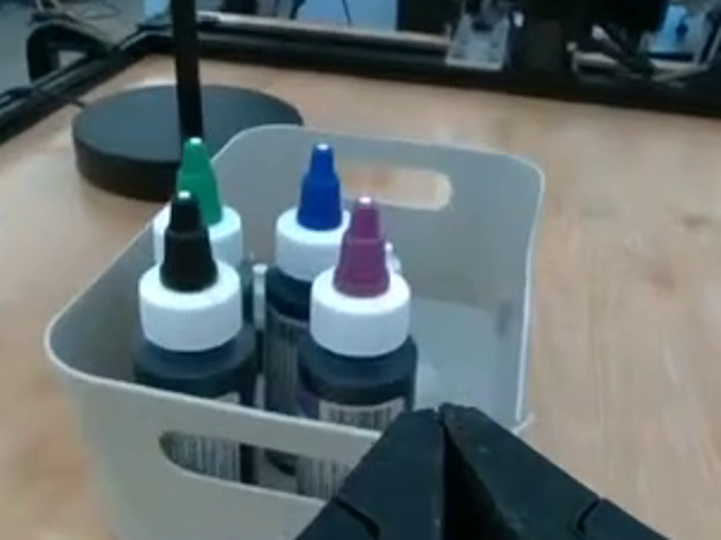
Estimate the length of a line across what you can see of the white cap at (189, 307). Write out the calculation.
Physical size ≈ 2.6 cm
Opposite edges: (141, 309), (241, 305)
Size in pixels = √((241 − 141)² + (309 − 305)²) = 100 px
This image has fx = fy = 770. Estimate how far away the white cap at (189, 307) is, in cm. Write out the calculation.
Distance = focal length × physical size / size in pixels = 770 × 2.6 / 100 = 20.0 cm
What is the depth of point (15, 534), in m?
0.257
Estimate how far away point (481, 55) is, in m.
0.705
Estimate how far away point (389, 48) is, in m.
0.725
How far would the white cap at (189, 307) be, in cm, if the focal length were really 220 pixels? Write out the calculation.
Distance = focal length × physical size / size in pixels = 220 × 2.6 / 100 = 5.7 cm
